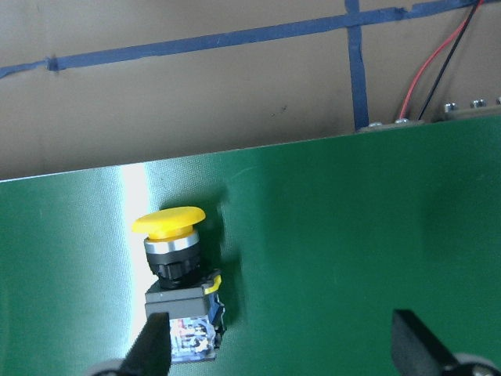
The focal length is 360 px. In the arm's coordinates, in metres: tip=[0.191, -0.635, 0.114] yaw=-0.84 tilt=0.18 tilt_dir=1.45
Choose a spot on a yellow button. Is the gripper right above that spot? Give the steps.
Yellow button: pixel (174, 222)
Going straight down, the gripper lands at: (283, 289)
Offset right in the image ≈ -0.055 m
Offset up in the image ≈ 0.042 m
Image right, in the arm's axes = (cos(yaw), sin(yaw)) = (cos(-0.84), sin(-0.84)) = (0.667, -0.745)
Image up, in the arm's axes = (-sin(yaw), cos(yaw)) = (0.745, 0.667)
Move = offset right · image right + offset up · image up = -0.055 · (0.667, -0.745) + 0.042 · (0.745, 0.667) = (-0.005, 0.069) m
New position = tip + move = (0.191, -0.635) + (-0.005, 0.069) = (0.186, -0.566) m
Distance to move = √((-0.005)² + 0.069²) = 0.069 m
Lined up (within 0.02 m)? 0.069 ≥ 0.02, so no
